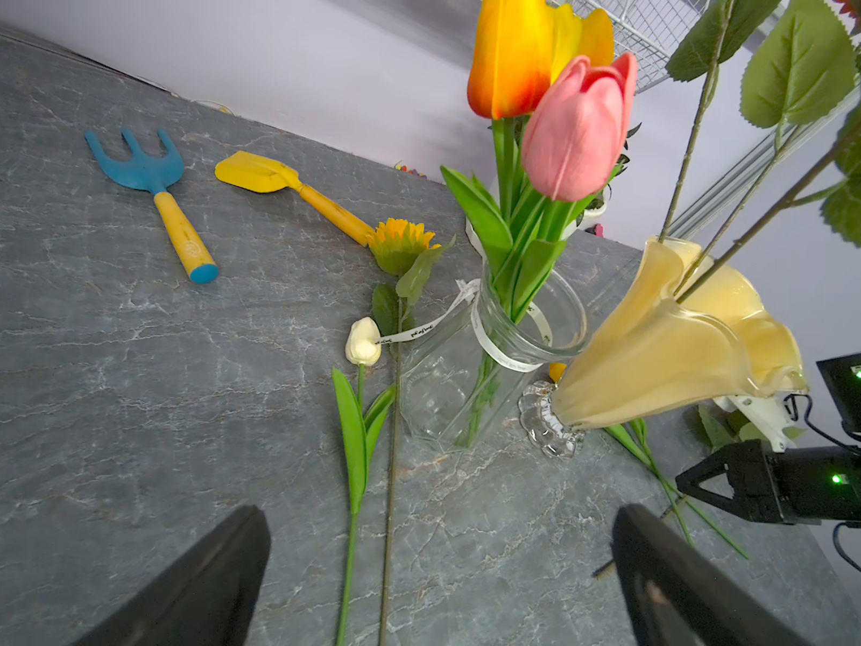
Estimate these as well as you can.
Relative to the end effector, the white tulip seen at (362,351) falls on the left.
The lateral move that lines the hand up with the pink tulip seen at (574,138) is 5 centimeters to the right.
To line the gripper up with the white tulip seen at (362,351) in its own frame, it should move 7 centimeters to the left and 10 centimeters down.
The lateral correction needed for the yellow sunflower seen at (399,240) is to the left.
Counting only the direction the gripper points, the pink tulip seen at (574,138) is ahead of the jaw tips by 7 centimeters.
